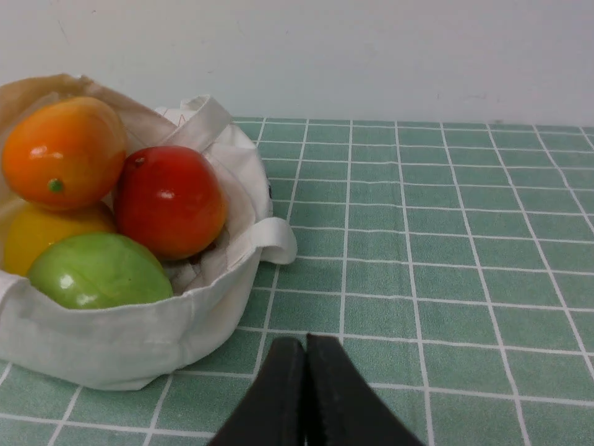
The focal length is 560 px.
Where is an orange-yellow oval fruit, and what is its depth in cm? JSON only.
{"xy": [64, 152], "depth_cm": 29.4}
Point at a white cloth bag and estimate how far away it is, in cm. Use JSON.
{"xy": [126, 337], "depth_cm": 26.0}
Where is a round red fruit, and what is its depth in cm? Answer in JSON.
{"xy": [170, 201], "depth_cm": 35.1}
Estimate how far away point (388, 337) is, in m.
0.351
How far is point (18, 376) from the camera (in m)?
0.326
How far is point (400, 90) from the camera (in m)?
0.614
